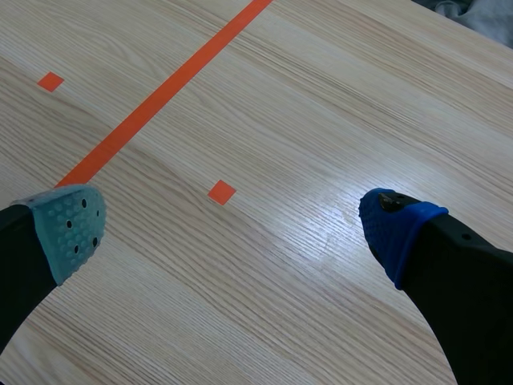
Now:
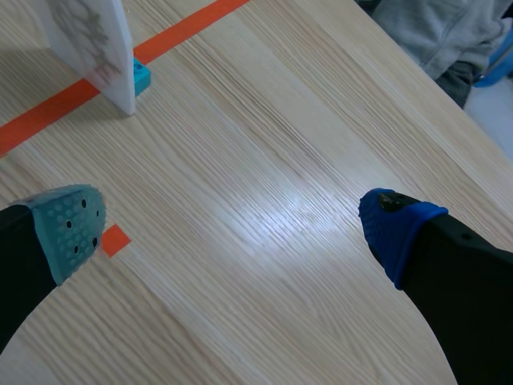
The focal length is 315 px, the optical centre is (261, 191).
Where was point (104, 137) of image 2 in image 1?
[193, 119]
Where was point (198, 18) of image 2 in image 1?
[240, 18]
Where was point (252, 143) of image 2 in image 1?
[311, 101]
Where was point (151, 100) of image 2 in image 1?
[221, 85]
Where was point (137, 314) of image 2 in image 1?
[256, 248]
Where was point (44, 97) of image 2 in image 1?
[142, 99]
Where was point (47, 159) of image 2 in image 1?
[155, 142]
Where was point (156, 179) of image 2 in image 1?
[242, 142]
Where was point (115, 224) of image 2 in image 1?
[220, 182]
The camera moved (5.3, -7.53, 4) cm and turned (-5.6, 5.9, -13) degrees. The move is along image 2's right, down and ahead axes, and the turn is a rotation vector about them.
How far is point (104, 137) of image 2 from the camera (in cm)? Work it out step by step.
Same point in image 1: (193, 119)
Lens distortion: small
Corrected for the turn = (193, 119) rotated by (5.6, -5.9, 13) degrees = (179, 65)
Parallax in x = 179 - 104 = 75 px
Pixels from centre = 179 - 261 = -82 px
Depth = (focal length * move right - pixels from centre * move ahead) / parallax = (315 * 5.3 - (-82) * 4) / 75 = (1669.5 - (-328)) / 75 = 1997.5 / 75 = 26.6 cm
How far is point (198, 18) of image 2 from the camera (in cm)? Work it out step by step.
Same point in image 1: (240, 18)
Lens distortion: small
Corrected for the turn = (240, 18) rotated by (5.6, -5.9, 13) degrees = (251, -30)
Parallax in x = 251 - 198 = 53 px
Pixels from centre = 251 - 261 = -10 px
Depth = (focal length * move right - pixels from centre * move ahead) / parallax = (315 * 5.3 - (-10) * 4) / 53 = (1669.5 - (-40)) / 53 = 1709.5 / 53 = 32.3 cm
